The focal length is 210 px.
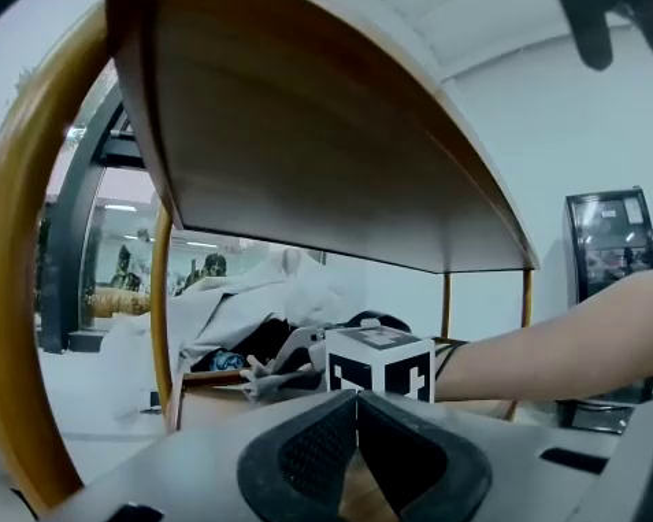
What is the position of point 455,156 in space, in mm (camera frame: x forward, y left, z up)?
(88, -62, 54)

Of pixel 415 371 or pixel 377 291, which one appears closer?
pixel 415 371

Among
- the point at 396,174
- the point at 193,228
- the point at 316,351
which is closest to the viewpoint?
the point at 396,174

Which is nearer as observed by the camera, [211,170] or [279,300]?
[211,170]

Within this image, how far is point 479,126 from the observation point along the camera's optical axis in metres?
1.212

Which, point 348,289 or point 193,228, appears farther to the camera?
point 348,289

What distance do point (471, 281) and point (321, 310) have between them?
3.167 feet

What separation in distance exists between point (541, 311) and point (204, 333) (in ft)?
4.901

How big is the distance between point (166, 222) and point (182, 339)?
299mm

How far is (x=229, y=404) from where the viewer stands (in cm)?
20.8

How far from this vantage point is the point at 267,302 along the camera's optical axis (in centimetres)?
46.8

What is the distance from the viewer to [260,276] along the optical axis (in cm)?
64.1

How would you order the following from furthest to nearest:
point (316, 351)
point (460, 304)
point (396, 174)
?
point (460, 304) → point (316, 351) → point (396, 174)

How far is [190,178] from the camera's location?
135mm

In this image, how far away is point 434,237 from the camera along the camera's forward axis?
23.6 centimetres

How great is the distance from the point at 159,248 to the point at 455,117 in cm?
27.9

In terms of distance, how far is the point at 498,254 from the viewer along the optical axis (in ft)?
0.882

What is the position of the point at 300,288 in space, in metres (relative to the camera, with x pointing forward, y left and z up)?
(0.490, 0.063, -0.064)

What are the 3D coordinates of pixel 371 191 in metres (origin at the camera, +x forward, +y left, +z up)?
(0.146, -0.032, 0.051)

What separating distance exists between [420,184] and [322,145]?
67 millimetres

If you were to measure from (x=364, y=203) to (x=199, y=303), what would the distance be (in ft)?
1.465

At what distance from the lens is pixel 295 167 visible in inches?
4.91

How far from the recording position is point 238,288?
0.509 metres
